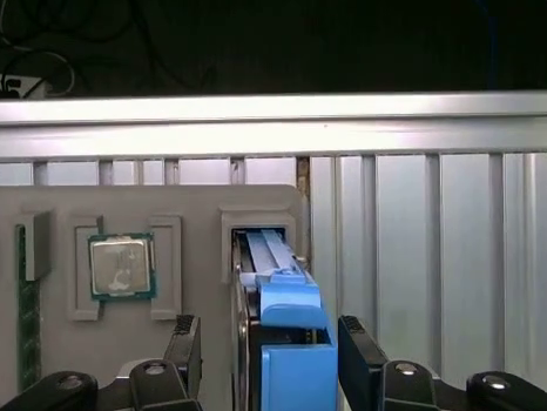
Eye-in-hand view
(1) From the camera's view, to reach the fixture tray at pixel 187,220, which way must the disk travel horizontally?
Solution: left
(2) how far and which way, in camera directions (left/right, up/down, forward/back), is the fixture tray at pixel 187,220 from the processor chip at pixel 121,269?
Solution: 36 mm right / 26 mm up / 12 mm forward
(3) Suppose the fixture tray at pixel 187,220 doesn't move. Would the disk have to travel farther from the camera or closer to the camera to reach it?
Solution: farther
